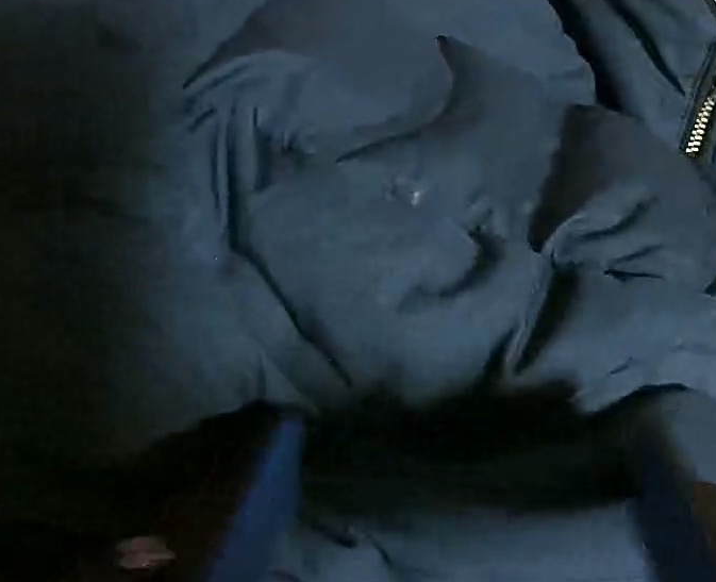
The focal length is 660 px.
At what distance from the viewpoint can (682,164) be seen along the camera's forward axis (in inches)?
6.35

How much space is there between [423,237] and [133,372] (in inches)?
2.36

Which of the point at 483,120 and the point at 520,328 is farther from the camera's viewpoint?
the point at 483,120

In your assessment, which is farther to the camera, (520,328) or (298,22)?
(298,22)

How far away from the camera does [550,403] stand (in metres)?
0.12

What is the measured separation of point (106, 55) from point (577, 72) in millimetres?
160

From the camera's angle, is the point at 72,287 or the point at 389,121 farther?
the point at 389,121

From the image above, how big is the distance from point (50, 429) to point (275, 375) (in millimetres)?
42

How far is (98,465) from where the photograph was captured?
9.8cm

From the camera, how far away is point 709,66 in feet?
0.65

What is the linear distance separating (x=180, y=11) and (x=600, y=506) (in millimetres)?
136

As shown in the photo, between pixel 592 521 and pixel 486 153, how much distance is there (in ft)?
0.27

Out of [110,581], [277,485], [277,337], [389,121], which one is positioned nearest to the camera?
[110,581]

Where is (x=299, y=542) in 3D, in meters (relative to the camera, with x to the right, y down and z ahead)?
(-0.010, 0.040, 0.100)

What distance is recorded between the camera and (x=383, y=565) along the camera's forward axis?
0.331 ft

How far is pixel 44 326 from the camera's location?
0.336 feet

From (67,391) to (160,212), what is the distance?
3.8 centimetres

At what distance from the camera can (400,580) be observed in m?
0.10

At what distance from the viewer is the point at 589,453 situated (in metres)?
0.11

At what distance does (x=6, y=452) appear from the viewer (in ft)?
0.30

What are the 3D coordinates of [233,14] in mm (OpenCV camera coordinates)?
(-32, -66, 146)

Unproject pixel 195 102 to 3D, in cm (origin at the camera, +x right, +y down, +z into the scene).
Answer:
(-3.4, -3.8, 12.7)

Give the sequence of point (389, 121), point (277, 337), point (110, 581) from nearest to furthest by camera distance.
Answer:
point (110, 581) → point (277, 337) → point (389, 121)
